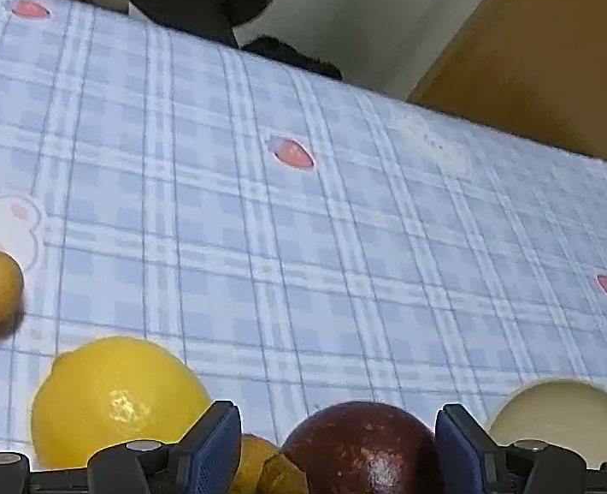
Who's farther from the camera here, point column 349, row 210 or point column 539, row 20?
Answer:
point column 539, row 20
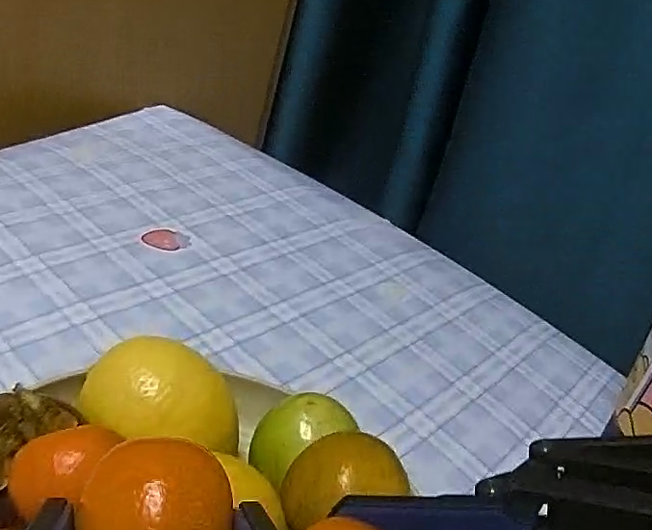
Who's farther from the camera here, point column 599, row 238 or point column 273, row 364?
Answer:
point column 599, row 238
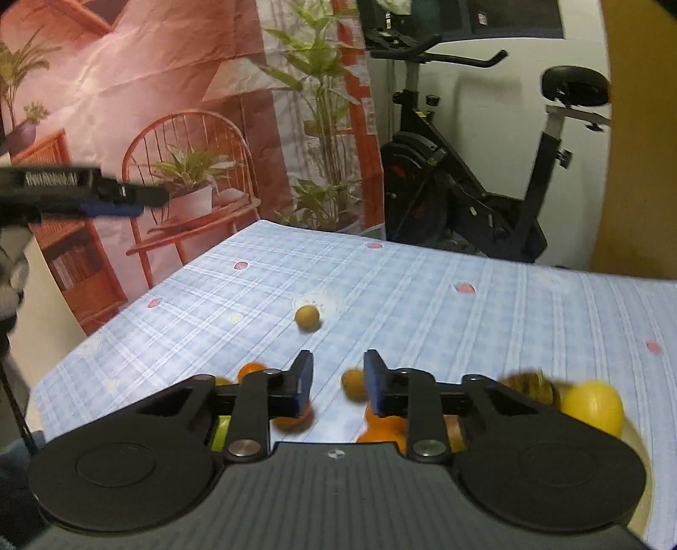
Who's farther from the camera here, point column 342, row 106 or point column 369, row 464?
Answer:
point column 342, row 106
